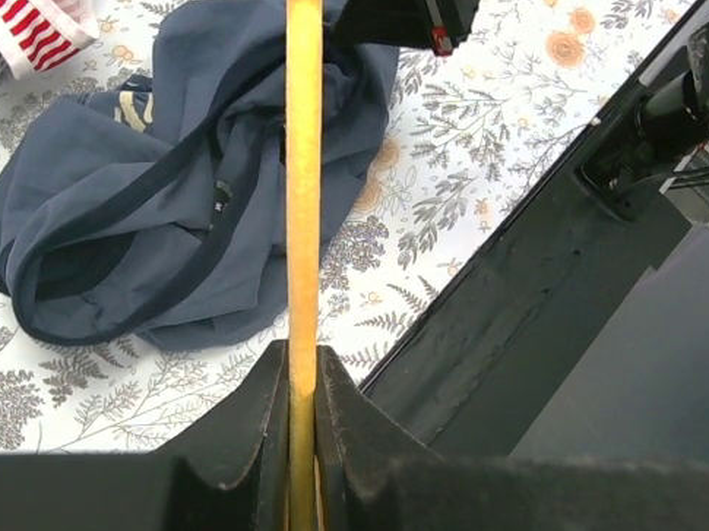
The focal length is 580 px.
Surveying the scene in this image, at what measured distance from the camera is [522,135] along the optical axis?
533 mm

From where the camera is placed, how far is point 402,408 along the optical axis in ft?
1.460

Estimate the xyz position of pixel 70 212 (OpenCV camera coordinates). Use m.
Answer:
(-0.173, -0.032, 0.338)

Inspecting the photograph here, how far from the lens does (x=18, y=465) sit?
3.2cm

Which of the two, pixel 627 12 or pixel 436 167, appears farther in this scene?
pixel 627 12

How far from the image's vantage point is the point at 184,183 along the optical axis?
358 mm

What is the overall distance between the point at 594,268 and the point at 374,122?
235 millimetres

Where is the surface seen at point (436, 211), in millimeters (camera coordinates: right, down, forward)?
(68, -45, 493)

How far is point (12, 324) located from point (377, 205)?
293 millimetres

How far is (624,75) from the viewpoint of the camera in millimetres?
579

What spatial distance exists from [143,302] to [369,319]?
0.578 feet

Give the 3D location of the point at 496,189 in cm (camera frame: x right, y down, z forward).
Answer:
(12.2, -6.6, 51.3)

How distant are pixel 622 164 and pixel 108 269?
0.450 metres

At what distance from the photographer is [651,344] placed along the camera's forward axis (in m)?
0.516

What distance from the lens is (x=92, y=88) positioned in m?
0.441

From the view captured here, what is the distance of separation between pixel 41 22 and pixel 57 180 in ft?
0.327

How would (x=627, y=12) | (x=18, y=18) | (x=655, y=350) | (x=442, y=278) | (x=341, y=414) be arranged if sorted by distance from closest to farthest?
(x=341, y=414) < (x=18, y=18) < (x=442, y=278) < (x=655, y=350) < (x=627, y=12)

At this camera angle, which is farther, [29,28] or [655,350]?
[655,350]

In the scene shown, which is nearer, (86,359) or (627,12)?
(86,359)

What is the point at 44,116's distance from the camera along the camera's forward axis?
363 millimetres

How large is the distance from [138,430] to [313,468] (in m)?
0.329

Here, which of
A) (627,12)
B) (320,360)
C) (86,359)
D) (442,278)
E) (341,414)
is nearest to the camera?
(341,414)

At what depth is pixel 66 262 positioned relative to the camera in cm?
35.7
